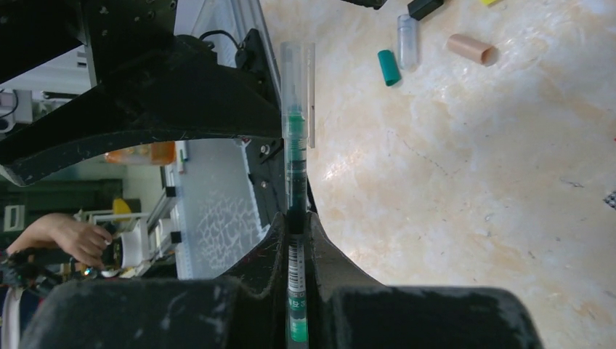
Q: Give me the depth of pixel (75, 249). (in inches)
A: 31.1 inches
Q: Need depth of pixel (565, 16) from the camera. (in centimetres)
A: 18.1 centimetres
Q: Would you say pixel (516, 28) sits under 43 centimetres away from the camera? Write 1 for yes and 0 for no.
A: 1
